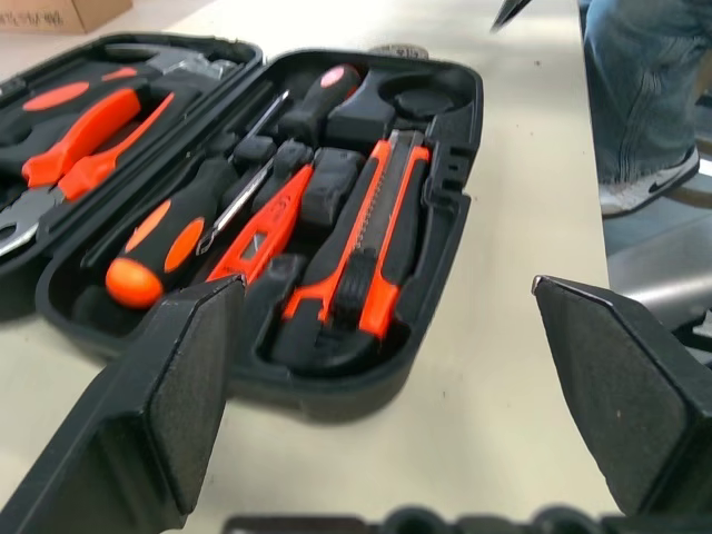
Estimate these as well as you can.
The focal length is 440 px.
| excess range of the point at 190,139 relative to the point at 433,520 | 170 millimeters |
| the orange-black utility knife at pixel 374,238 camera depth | 180 millimeters |
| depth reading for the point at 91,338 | 142 millimeters |
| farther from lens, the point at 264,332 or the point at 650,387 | the point at 264,332 |
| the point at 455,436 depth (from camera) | 141 millimeters |
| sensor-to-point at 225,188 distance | 212 millimeters |
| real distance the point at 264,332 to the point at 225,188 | 93 millimeters |
